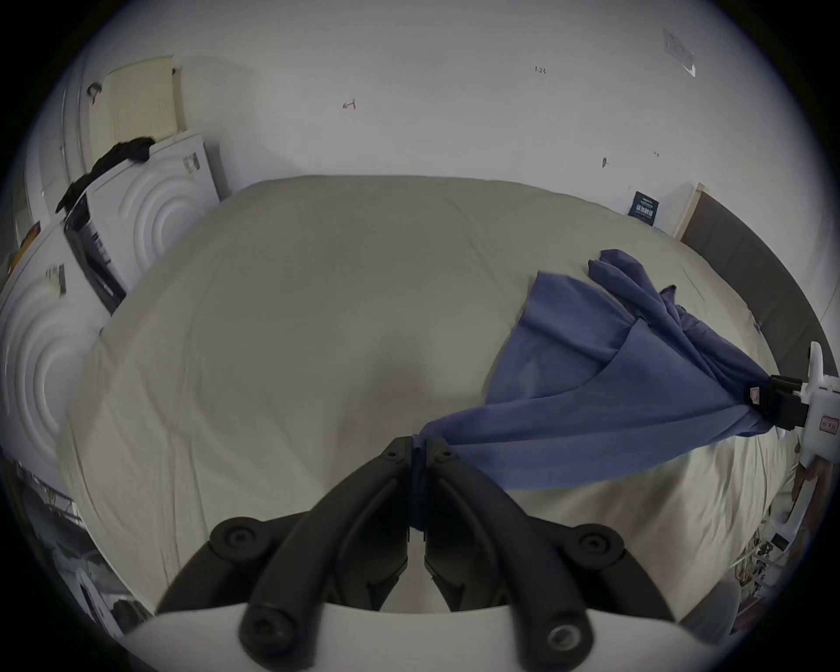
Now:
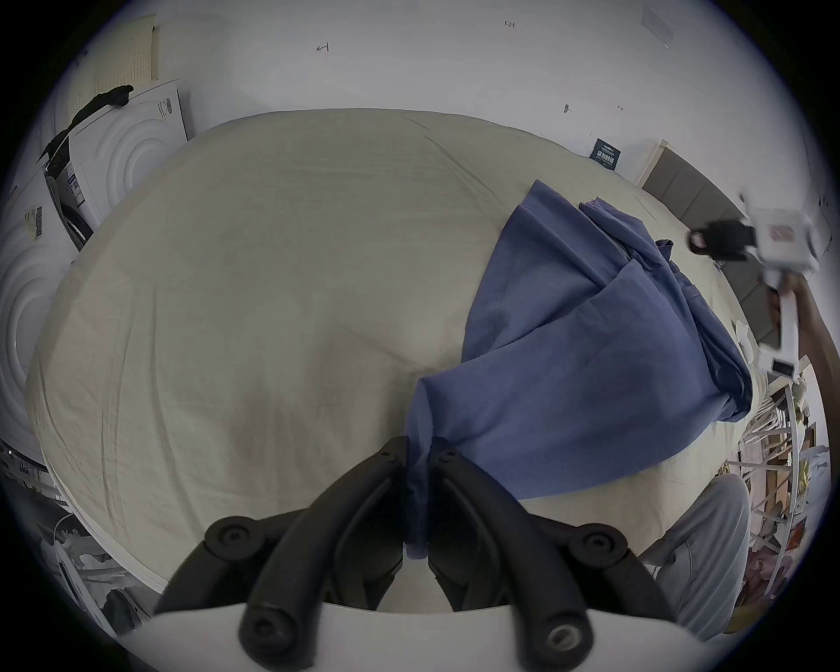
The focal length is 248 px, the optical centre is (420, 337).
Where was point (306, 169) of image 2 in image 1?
[332, 305]
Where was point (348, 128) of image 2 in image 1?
[380, 220]
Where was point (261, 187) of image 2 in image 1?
[284, 333]
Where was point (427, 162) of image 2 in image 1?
[470, 292]
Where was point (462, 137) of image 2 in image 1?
[505, 226]
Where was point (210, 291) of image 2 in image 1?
[250, 491]
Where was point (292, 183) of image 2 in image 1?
[318, 335]
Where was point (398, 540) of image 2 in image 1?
on the gripper
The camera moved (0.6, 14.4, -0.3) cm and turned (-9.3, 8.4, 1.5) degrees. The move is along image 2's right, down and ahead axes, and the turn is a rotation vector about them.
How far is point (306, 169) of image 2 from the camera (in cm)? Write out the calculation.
Match in image 1: (332, 305)
Lens distortion: too large to triangulate
Depth: about 25.6 cm
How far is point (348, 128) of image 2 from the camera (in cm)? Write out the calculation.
Match in image 1: (380, 220)
Lens distortion: too large to triangulate
Depth: about 37.9 cm
